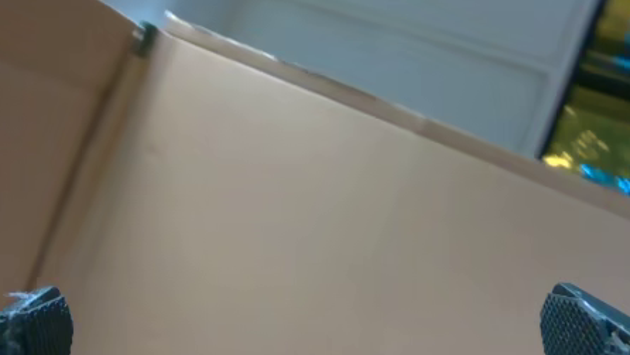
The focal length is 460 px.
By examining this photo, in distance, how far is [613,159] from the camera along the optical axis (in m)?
2.31

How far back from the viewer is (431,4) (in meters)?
2.44

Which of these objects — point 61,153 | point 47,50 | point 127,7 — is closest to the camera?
point 47,50

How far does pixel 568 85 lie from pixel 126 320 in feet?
7.61

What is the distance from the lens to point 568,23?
2.30 meters

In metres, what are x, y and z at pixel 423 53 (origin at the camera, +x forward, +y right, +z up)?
(2.435, 0.579, 0.670)

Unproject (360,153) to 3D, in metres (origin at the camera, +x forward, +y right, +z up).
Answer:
(0.781, 0.077, 0.042)

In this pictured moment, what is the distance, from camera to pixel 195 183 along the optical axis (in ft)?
2.72

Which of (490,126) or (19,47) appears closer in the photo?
(19,47)

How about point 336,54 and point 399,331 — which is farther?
point 336,54

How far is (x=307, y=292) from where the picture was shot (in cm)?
78.4

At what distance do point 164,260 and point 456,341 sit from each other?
0.51m

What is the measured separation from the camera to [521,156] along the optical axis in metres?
0.73

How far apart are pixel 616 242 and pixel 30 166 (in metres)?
0.90

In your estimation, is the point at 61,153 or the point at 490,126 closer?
the point at 61,153

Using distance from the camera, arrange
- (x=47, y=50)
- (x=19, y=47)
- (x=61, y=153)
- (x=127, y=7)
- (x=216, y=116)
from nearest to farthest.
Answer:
1. (x=19, y=47)
2. (x=47, y=50)
3. (x=61, y=153)
4. (x=216, y=116)
5. (x=127, y=7)

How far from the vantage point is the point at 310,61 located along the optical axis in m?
2.56

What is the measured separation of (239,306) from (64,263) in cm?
32.8

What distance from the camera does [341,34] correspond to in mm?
2536

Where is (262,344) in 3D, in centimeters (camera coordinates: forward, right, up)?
(79.4, -9.0, -28.1)

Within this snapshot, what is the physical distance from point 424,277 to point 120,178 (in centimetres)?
57.1

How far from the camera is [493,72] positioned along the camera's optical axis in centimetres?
235.7

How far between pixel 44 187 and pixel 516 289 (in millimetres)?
768
